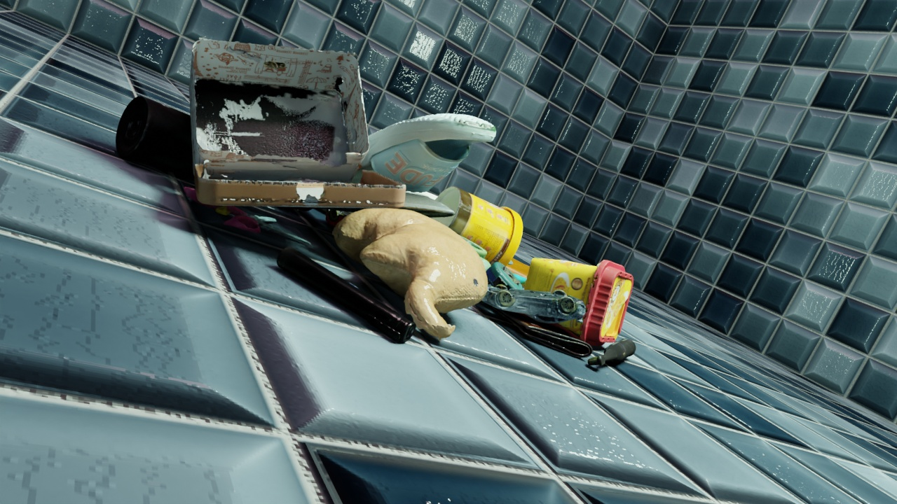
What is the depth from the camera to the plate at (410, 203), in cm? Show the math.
Edges: (336, 209), (450, 216)
Real span across the line of sight ≈ 13.6 cm
Span in pixels = √((450 − 336)² + (216 − 209)²) = 114 px
Focal length ≈ 640 px
Distance = focal length × real span ÷ span in pixels = 640 × 13.6 ÷ 114 = 76.4 cm
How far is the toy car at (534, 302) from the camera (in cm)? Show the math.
Edges: (481, 301), (586, 309)
Real span across the line of sight ≈ 12.2 cm
Span in pixels = √((586 − 481)² + (309 − 301)²) = 105 px
Distance = focal length × real span ÷ span in pixels = 640 × 12.2 ÷ 105 = 74.4 cm
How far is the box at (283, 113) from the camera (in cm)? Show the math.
Edges: (195, 185), (405, 186)
Real span across the line of sight ≈ 21.1 cm
Span in pixels = √((405 − 195)² + (186 − 185)²) = 210 px
Distance = focal length × real span ÷ span in pixels = 640 × 21.1 ÷ 210 = 64.3 cm
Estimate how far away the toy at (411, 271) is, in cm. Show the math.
Edges: (344, 216), (454, 330)
Real span across the line of sight ≈ 15.4 cm
Span in pixels = √((454 − 344)² + (330 − 216)²) = 158 px
Distance = focal length × real span ÷ span in pixels = 640 × 15.4 ÷ 158 = 62.4 cm
